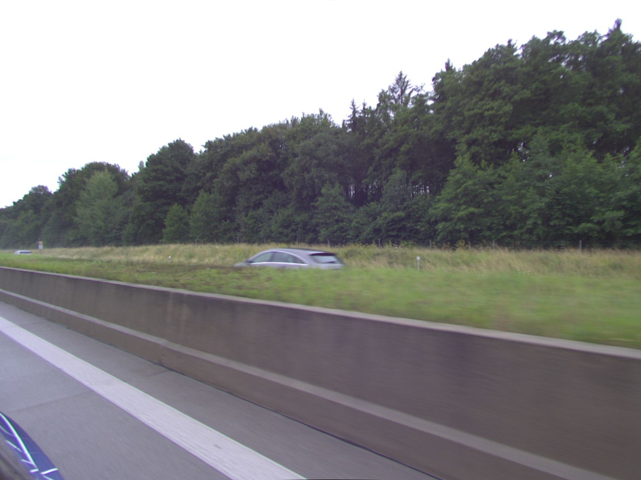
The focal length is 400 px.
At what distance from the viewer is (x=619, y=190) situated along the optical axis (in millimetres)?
28130

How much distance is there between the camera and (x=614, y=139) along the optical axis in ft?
113

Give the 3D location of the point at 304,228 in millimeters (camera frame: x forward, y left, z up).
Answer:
(53904, 2124, 1530)

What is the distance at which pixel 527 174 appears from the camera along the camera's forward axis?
3281 cm

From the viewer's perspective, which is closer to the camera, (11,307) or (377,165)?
(11,307)

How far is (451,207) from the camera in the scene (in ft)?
116

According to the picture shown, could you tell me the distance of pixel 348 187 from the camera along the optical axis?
213ft

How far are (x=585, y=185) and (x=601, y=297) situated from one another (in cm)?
3077

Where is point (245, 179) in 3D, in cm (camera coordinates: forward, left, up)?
(6558, 1218, 957)

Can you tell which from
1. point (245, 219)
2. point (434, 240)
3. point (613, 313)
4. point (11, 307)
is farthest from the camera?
point (245, 219)

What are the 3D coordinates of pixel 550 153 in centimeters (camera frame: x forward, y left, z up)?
(3843, -2255, 829)

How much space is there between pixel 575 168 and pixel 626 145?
44.6 feet

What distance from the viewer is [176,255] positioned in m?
54.8

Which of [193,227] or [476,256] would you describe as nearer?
[476,256]

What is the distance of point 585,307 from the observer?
323 cm

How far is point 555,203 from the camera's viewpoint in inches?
1186

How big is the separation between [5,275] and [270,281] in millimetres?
9287

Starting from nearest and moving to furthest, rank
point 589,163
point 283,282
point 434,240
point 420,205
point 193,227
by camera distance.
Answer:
point 283,282, point 589,163, point 434,240, point 420,205, point 193,227

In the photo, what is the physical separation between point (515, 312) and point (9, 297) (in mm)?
12295

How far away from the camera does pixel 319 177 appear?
5780 centimetres

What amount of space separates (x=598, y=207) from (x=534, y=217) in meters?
4.76

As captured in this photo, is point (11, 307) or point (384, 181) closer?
point (11, 307)

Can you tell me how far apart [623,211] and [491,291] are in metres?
31.5
